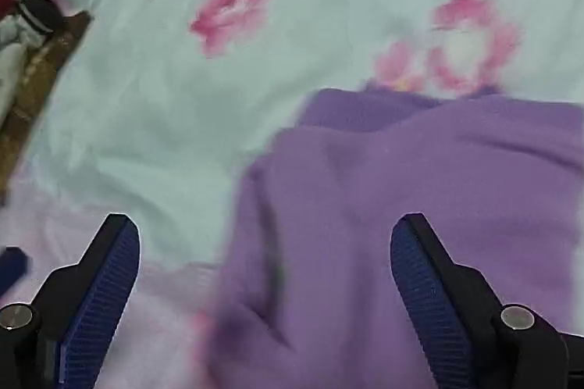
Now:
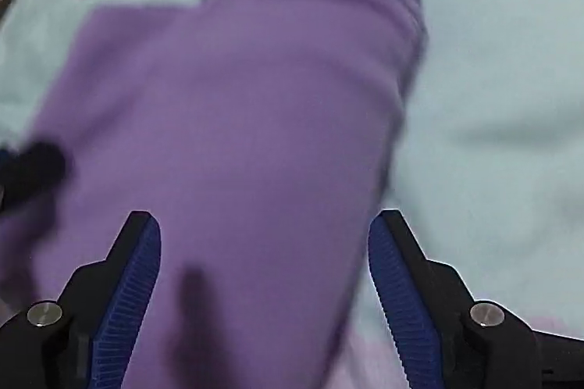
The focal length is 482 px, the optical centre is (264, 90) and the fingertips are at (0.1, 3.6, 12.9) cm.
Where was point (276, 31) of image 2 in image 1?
[484, 171]
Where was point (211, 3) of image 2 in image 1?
[404, 110]
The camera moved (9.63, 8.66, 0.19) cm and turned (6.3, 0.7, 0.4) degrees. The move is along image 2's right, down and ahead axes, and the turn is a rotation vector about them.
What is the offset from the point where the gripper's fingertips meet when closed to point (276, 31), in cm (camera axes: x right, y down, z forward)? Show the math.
Match in image 1: (484, 171)
Lens distortion: too large to triangulate
Estimated depth ≈ 20.1 cm
Right of the camera = (x - centre x) × depth / focal length = (276 - 264) × 20.1 / 482 = 0.5 cm
Down from the camera = (y - centre y) × depth / focal length = (31 - 90) × 20.1 / 482 = -2.5 cm
Offset = (right, down, depth) - fingertips = (0.5, -2.5, 20.1) - (0.1, 3.6, 12.9) = (0.4, -6.1, 7.2) cm
Between the fingers? no
